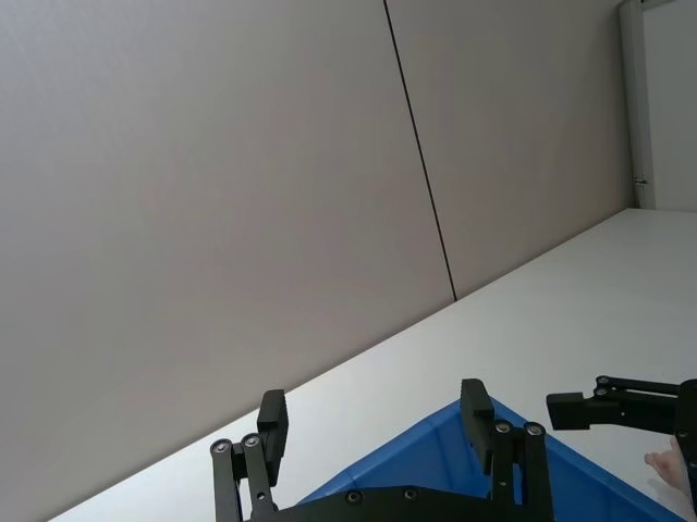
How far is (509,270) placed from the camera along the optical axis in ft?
2.307

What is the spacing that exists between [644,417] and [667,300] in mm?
394

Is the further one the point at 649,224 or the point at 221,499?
the point at 649,224

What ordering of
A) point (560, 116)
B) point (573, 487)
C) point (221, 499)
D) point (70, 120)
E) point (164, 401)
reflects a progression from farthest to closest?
point (560, 116)
point (164, 401)
point (70, 120)
point (573, 487)
point (221, 499)

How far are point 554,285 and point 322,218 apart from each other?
1.168 ft

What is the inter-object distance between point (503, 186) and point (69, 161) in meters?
0.567

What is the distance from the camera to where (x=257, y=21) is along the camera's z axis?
1.546ft

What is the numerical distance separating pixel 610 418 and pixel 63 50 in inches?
20.30

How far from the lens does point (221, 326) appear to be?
1.624 ft

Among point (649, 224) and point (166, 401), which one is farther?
point (649, 224)

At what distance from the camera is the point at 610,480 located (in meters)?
0.248

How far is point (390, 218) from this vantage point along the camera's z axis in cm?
58.2

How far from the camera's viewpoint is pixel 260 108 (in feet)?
1.593

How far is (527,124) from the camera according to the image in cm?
65.8

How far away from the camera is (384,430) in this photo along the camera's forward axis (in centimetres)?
44.4

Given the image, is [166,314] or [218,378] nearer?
[166,314]

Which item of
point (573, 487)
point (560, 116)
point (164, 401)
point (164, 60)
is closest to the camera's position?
point (573, 487)

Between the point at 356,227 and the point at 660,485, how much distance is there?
38.9cm

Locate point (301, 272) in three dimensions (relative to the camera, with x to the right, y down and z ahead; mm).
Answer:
(-61, 22, 534)

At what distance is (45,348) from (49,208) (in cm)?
13.6

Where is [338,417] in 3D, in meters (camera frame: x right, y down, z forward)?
(-0.014, 0.183, 0.480)

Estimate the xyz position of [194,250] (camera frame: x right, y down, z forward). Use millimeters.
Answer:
(-171, -4, 471)

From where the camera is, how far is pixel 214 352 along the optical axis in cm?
49.5
